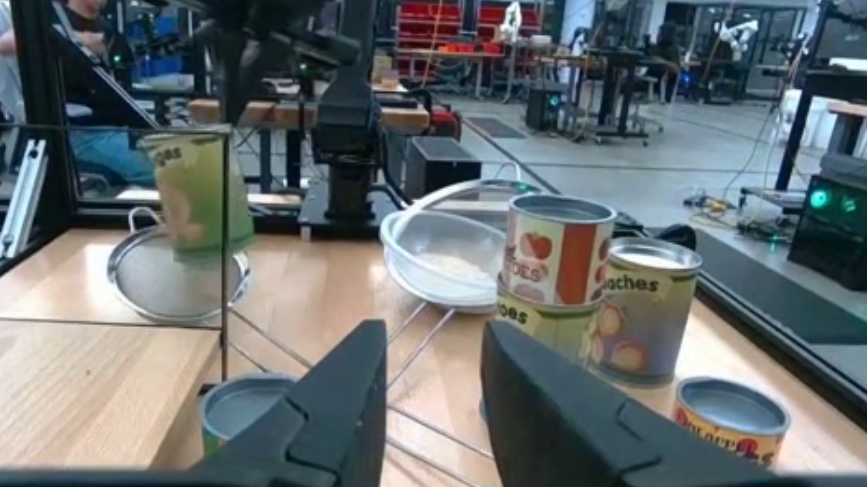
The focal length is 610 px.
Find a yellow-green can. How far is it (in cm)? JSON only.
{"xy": [562, 325], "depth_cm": 36.5}
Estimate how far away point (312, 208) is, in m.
0.804
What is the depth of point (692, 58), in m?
5.139
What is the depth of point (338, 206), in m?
0.773
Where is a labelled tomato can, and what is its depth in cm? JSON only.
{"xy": [558, 224], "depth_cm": 34.7}
